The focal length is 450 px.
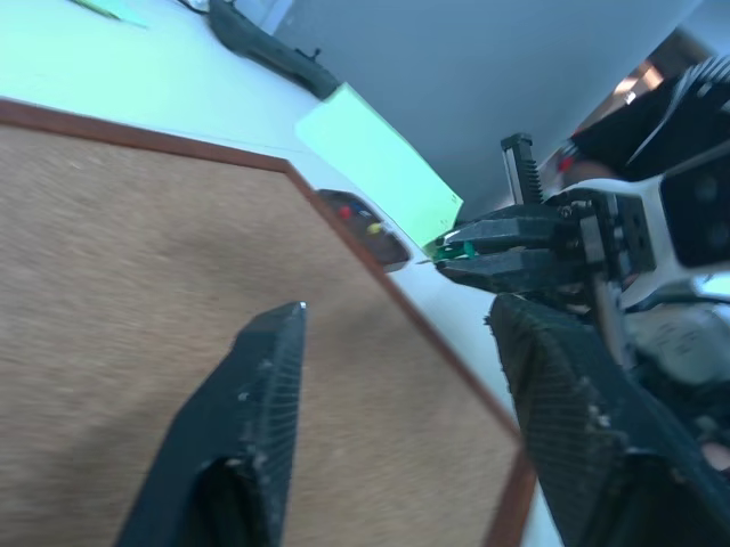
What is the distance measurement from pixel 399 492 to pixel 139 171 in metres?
0.195

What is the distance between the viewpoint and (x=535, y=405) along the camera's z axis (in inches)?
3.22

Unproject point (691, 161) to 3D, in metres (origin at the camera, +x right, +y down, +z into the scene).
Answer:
(0.136, -0.048, 0.186)

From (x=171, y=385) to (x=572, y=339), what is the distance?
12.6 centimetres

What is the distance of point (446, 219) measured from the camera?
0.635 feet

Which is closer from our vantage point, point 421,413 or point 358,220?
point 421,413

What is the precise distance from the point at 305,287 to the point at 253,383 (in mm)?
181

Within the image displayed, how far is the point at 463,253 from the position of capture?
6.82 inches

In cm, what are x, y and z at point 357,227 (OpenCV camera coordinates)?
(-0.8, -4.0, 37.4)

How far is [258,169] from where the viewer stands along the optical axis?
1.057ft

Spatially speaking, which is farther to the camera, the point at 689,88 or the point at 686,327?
the point at 689,88

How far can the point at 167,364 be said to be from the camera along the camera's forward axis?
0.504ft

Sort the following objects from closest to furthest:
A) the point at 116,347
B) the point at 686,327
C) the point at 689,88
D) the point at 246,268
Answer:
the point at 116,347 → the point at 246,268 → the point at 686,327 → the point at 689,88

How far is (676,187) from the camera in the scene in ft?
0.570

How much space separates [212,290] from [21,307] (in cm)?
7.3

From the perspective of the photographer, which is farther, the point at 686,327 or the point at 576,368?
the point at 686,327

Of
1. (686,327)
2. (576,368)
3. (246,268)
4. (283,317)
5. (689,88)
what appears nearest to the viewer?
(576,368)

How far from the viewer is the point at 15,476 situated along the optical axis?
0.104 m

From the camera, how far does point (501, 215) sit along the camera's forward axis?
18.0cm

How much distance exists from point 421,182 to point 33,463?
0.528 feet

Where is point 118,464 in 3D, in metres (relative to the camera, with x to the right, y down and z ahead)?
(-0.067, 0.051, 0.120)

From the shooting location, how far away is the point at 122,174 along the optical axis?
213 millimetres
